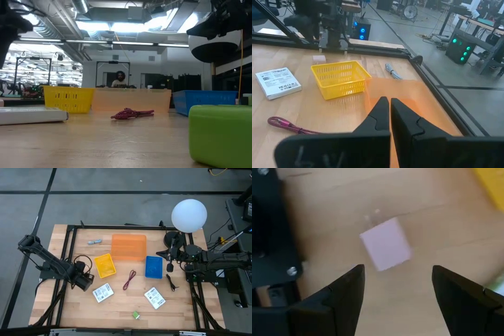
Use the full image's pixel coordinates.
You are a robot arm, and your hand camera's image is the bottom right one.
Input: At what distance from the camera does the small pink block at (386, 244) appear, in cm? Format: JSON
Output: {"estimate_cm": 17}
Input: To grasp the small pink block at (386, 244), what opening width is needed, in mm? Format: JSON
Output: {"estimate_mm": 41}
